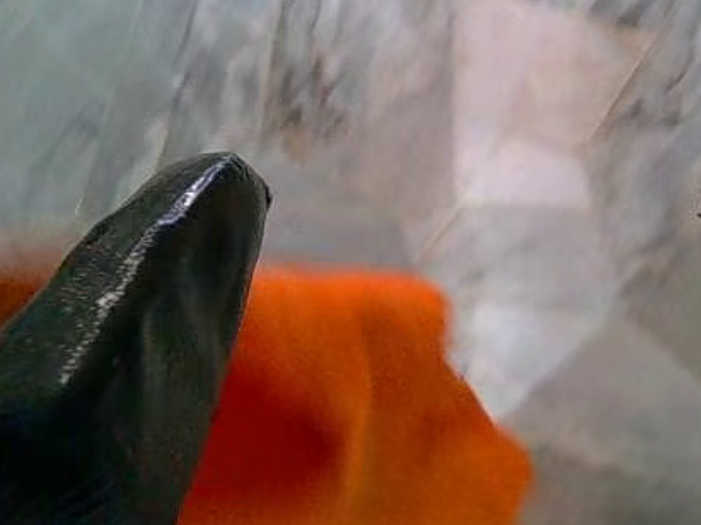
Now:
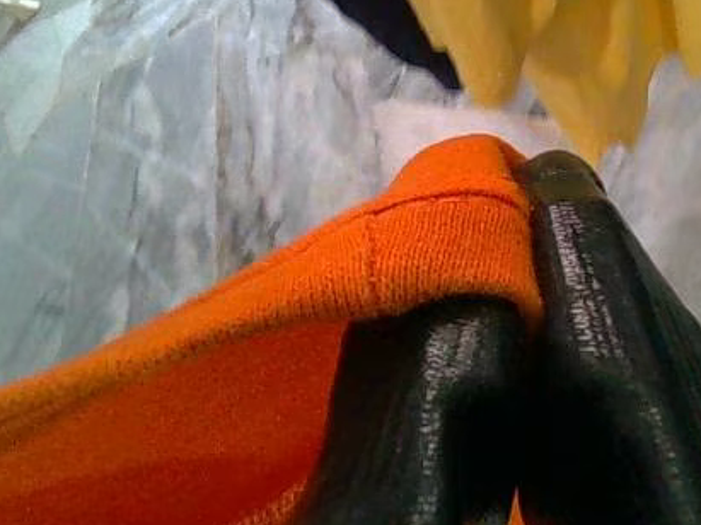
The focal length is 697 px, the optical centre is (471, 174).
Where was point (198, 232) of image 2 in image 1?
[249, 78]
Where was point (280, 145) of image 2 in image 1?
[347, 8]
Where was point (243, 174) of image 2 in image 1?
[304, 30]
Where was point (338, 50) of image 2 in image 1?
out of view
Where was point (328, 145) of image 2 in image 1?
[398, 17]
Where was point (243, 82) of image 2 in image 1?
out of view
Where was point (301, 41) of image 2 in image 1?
out of view
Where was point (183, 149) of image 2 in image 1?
out of view
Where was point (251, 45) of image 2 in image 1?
out of view
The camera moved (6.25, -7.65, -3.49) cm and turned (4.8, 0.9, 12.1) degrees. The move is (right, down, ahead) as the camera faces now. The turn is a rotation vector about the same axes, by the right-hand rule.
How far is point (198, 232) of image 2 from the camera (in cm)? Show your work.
In image 1: (249, 78)
Lens distortion: small
With the camera's turn undone = (249, 78) rotated by (-4.8, -0.9, -12.1) degrees = (229, 186)
Parallax in y = 186 − 232 = -46 px
Pixels from centre = 186 − 174 = 12 px
Depth = (focal length × move down − pixels from centre × move ahead) / parallax = (697 × (-7.65) − 12 × (-3.49)) / (-46) = (-5332.05 − (-41.88)) / (-46) = -5290.17 / (-46) = 115.0 cm
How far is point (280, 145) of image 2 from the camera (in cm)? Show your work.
In image 1: (347, 8)
Lens distortion: small
With the camera's turn undone = (347, 8) rotated by (-4.8, -0.9, -12.1) degrees = (312, 98)
Parallax in y = 98 − 145 = -47 px
Pixels from centre = 98 − 174 = -76 px
Depth = (focal length × move down − pixels from centre × move ahead) / parallax = (697 × (-7.65) − (-76) × (-3.49)) / (-47) = (-5332.05 − 265.24) / (-47) = -5597.29 / (-47) = 119.1 cm
